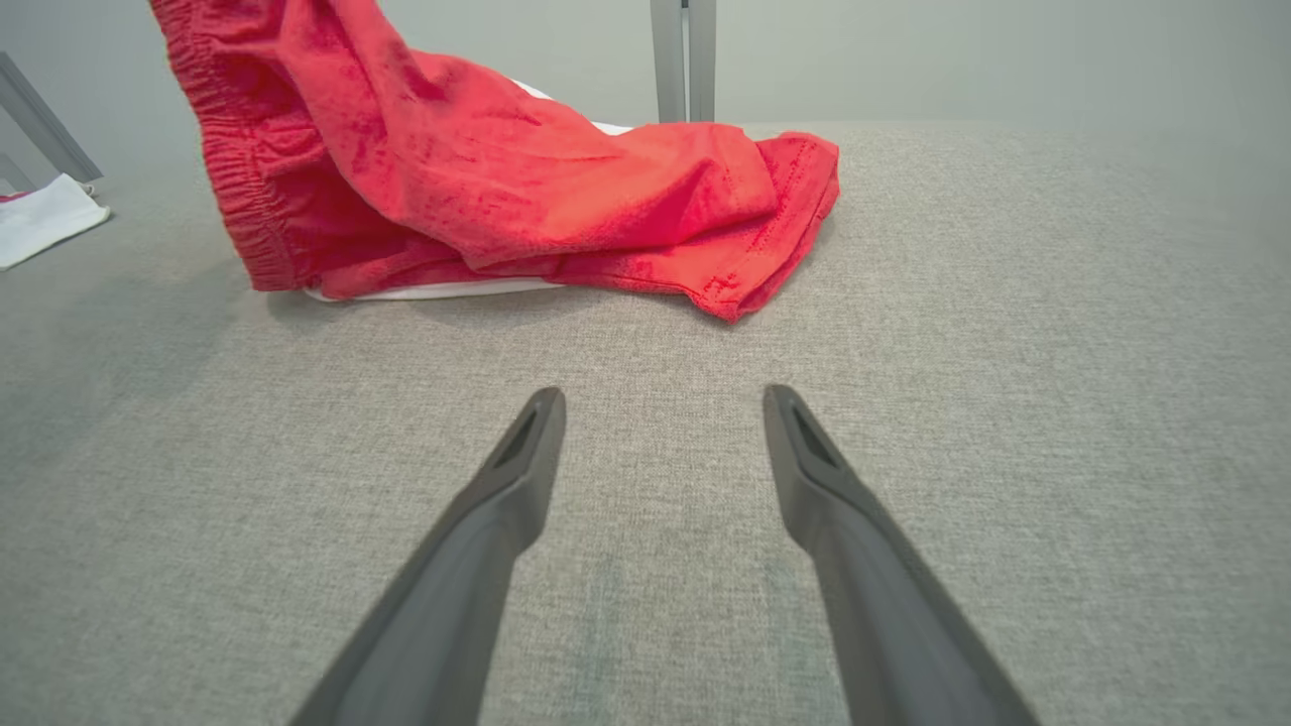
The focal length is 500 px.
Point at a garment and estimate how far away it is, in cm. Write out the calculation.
Pixel: (504, 171)
Edges: (201, 143), (838, 175)
Size in the image = sqrt((838 - 201)^2 + (175 - 143)^2) = 638 px
Physical size ≈ 26.3 cm
Distance from the camera = focal length * physical size / size in the image = 500 * 26.3 / 638 = 20.6 cm
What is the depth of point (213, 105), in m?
0.18
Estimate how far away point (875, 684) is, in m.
0.06
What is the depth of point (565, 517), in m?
0.15
